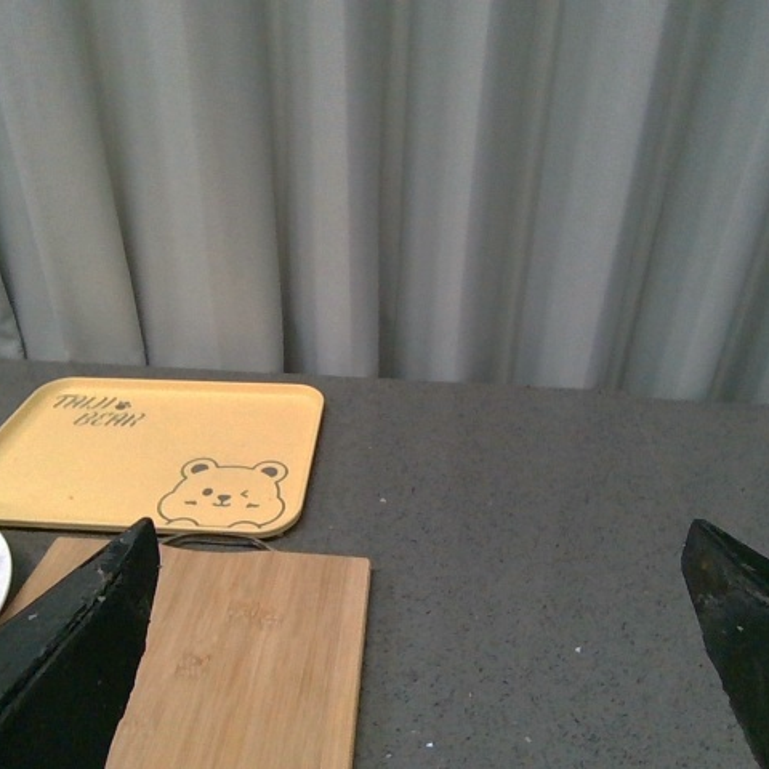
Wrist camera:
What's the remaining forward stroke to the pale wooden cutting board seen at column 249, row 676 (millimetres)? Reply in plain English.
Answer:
Depth-wise, along the approach, the pale wooden cutting board seen at column 249, row 676 lies in front of the fingers by 165 millimetres.
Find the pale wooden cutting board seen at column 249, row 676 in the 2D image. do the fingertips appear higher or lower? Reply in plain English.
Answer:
The fingertips are higher in the 2D image.
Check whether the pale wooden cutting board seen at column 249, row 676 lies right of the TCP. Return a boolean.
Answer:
false
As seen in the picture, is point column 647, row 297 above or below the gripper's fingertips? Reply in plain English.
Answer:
Point column 647, row 297 appears above the gripper's fingertips in the picture.
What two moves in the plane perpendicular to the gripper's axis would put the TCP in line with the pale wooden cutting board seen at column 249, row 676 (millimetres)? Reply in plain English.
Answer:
To line the gripper up with the pale wooden cutting board seen at column 249, row 676 in its own frame, it should move 71 millimetres to the left and 264 millimetres down.
